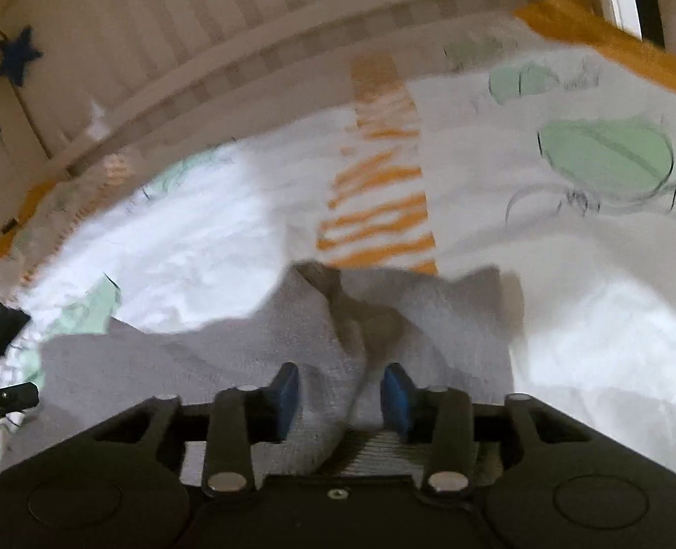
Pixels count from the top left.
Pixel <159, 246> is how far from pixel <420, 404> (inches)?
~18.8 in

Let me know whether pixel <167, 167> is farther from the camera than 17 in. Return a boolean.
True

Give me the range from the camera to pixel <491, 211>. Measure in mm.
~250 mm

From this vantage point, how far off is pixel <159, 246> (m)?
~0.481 m

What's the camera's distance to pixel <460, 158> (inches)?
~12.8 in

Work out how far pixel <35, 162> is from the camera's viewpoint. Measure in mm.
~1073 mm

